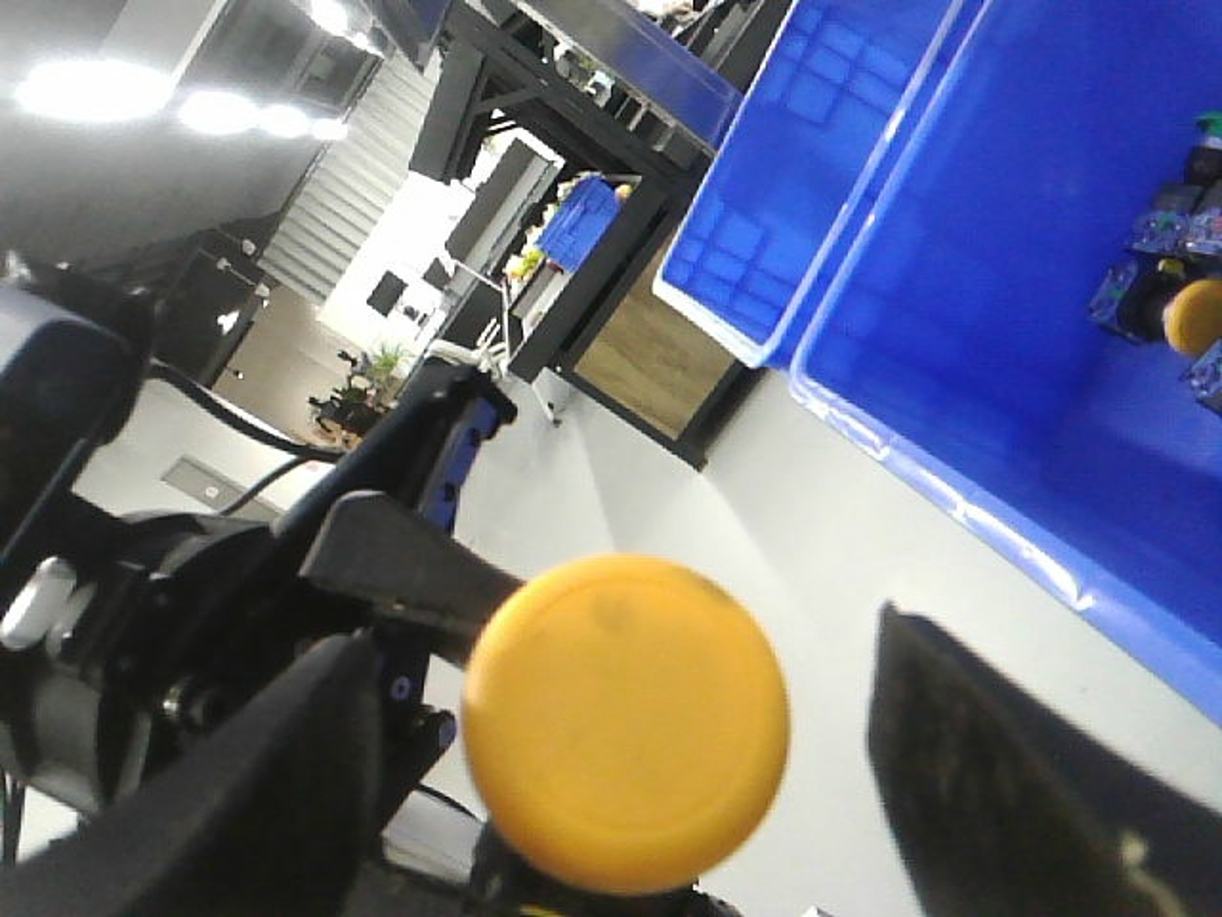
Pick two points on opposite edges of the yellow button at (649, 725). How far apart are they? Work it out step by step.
Real span ≈ 3.7 cm
Edges: (463, 725), (787, 725)
Span in the image = 787 - 463 = 324 px
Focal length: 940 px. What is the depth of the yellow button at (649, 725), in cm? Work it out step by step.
Distance = focal length · real span / span in the image = 940 · 3.7 / 324 = 10.7 cm
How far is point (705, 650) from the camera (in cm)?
10.9
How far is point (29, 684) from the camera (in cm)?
19.0
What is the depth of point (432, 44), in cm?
85.2
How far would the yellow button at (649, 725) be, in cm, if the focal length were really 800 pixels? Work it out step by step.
Distance = focal length · real span / span in the image = 800 · 3.7 / 324 = 9.1 cm
